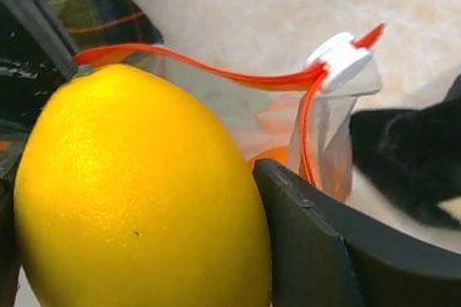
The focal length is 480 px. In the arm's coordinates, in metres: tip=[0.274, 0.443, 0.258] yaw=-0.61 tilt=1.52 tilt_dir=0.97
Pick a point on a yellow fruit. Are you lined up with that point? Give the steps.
Yellow fruit: at (142, 227)
Where the gripper would land if lowered straight down: (147, 170)
Error right in the picture ≈ 0.005 m
Error up in the picture ≈ -0.035 m
Picture right, in the arm's axes = (cos(yaw), sin(yaw)) = (cos(-0.61), sin(-0.61)) = (0.820, -0.573)
Picture up, in the arm's axes = (-sin(yaw), cos(yaw)) = (0.573, 0.820)
Move = error right × picture right + error up × picture up = 0.005 × (0.820, -0.573) + (-0.035) × (0.573, 0.820) = (-0.016, -0.032) m
Goal = tip + move = (0.274, 0.443) + (-0.016, -0.032) = (0.258, 0.411) m
Distance to move = √((-0.016)² + (-0.032)²) = 0.036 m
Lined up (within 0.02 m)? 0.036 ≥ 0.02, so no
